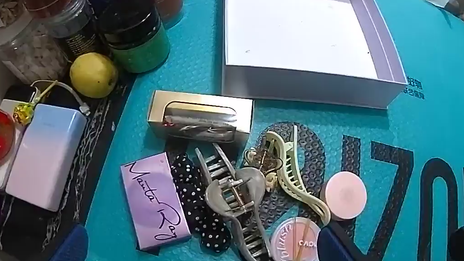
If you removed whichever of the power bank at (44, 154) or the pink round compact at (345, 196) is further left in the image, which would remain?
the pink round compact

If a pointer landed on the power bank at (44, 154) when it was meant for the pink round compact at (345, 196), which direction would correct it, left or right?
right

